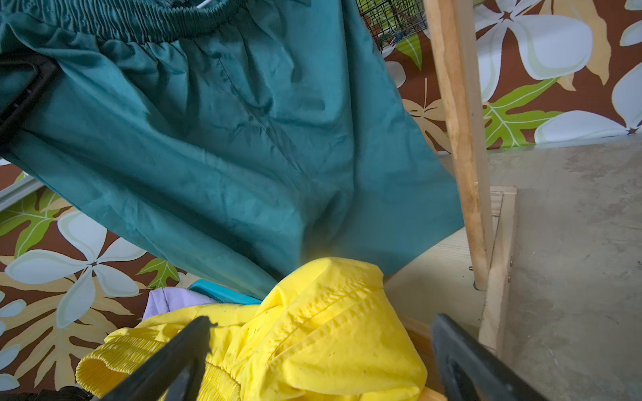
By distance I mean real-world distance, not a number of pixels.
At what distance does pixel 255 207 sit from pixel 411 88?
442 mm

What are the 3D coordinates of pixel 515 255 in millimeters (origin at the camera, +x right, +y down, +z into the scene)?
(271, 72, 311)

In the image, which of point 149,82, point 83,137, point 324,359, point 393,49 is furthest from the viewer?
point 393,49

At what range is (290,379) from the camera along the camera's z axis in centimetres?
17.7

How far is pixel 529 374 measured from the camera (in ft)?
0.752

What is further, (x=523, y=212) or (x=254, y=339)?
(x=523, y=212)

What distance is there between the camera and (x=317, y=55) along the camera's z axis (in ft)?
0.957

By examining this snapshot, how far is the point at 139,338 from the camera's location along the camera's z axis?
30.7cm

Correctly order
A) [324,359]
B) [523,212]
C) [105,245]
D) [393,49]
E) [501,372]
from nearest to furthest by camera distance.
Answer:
[501,372] < [324,359] < [523,212] < [393,49] < [105,245]

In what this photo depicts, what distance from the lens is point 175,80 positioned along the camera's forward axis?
24.3 centimetres

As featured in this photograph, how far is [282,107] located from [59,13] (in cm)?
20.8

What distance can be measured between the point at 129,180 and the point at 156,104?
0.080 metres

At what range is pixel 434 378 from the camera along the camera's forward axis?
24.5cm

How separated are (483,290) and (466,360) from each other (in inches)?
11.20

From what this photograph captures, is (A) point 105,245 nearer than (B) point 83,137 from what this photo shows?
No

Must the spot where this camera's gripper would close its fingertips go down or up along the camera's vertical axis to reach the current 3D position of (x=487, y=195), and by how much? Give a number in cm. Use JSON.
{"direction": "up", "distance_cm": 5.4}

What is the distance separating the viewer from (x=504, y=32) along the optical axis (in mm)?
371

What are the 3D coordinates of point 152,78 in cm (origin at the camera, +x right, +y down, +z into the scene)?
(-17.4, -11.8, 23.4)

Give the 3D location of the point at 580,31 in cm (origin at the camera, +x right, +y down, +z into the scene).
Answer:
(38.4, -23.1, 33.1)

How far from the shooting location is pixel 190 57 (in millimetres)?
249

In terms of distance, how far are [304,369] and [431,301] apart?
0.218 meters

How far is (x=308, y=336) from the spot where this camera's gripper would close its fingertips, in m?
0.107

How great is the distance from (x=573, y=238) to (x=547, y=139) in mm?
238

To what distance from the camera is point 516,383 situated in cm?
6.1

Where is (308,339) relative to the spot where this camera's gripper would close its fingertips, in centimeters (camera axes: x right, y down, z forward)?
(-1.0, 5.7, 9.1)

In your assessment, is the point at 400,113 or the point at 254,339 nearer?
the point at 254,339

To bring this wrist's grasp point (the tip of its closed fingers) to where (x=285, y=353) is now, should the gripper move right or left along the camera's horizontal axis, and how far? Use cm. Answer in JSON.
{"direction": "left", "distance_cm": 2.8}
